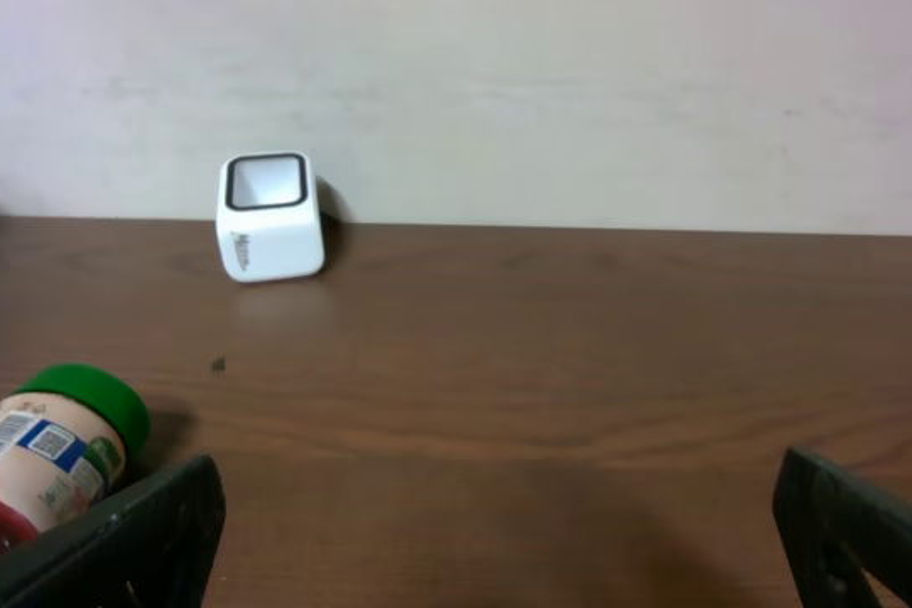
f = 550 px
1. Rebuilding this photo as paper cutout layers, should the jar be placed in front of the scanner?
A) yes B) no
A
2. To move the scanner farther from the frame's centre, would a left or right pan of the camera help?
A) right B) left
A
